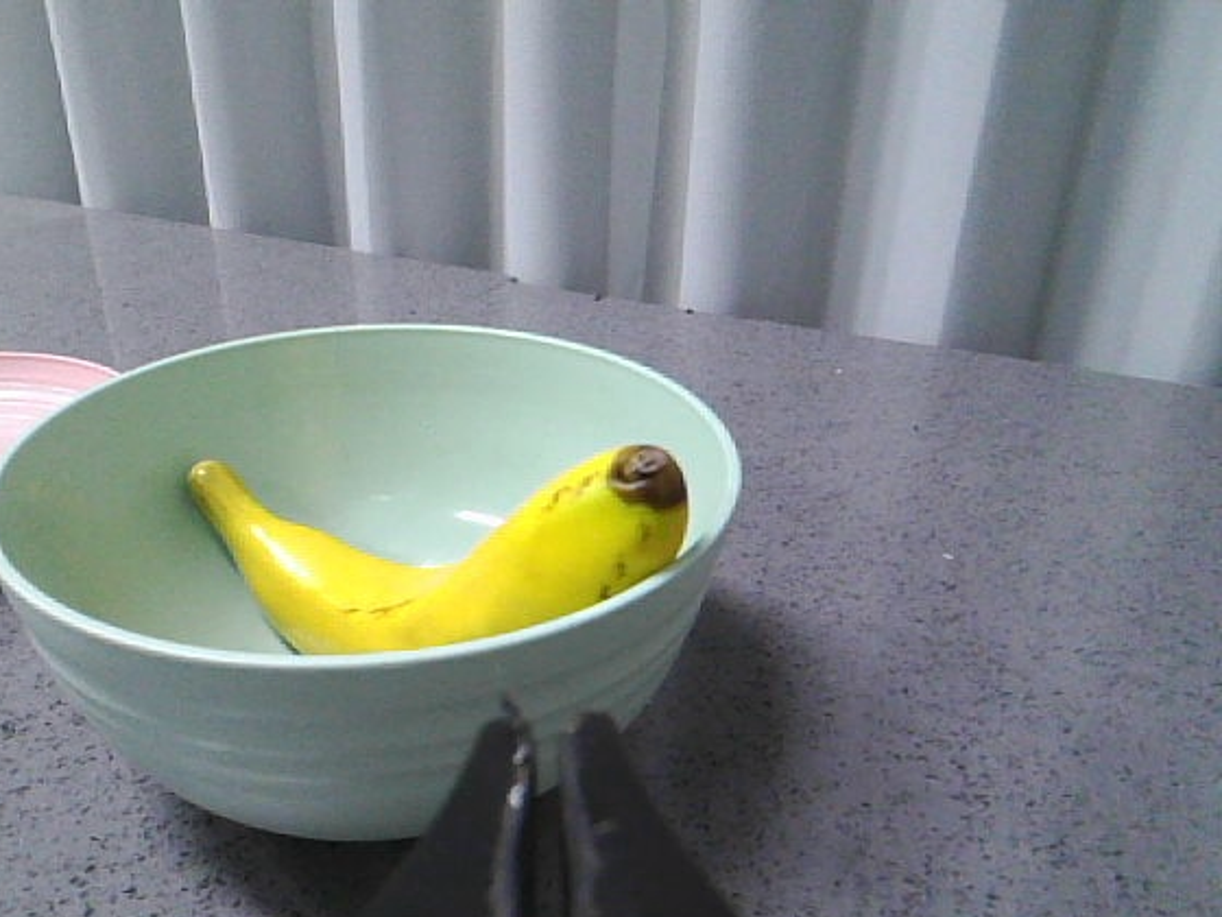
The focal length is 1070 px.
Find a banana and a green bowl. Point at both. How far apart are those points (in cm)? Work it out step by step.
Banana: at (603, 525), depth ≈ 22.9 cm
Green bowl: at (400, 437), depth ≈ 37.6 cm
Offset across the image ≈ 6.8 cm
Depth offset = 37.6 - 22.9 = 14.7 cm
Total distance = √(offset across the image² + depth offset²) = √(6.8² + 14.7²) = 16.2 cm
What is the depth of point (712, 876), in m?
0.280
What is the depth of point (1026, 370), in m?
0.603
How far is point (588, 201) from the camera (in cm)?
71.7
